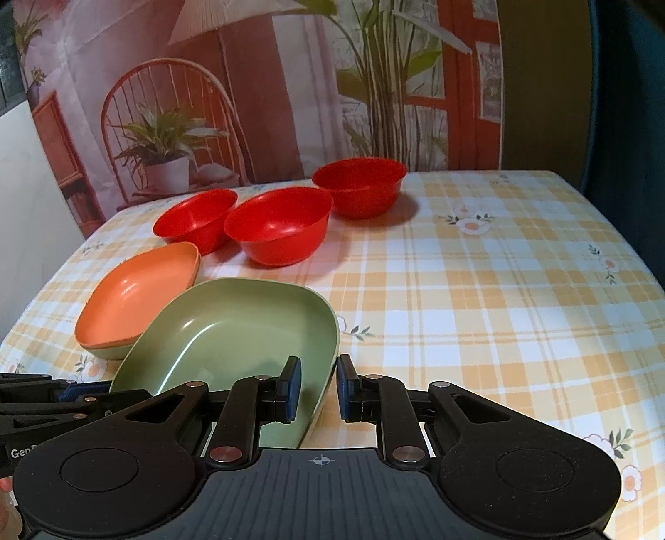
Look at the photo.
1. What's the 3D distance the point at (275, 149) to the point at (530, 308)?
54.7 cm.
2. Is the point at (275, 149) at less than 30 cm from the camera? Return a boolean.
False
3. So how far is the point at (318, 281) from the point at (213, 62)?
50.8 cm.
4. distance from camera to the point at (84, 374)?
25.3 cm.
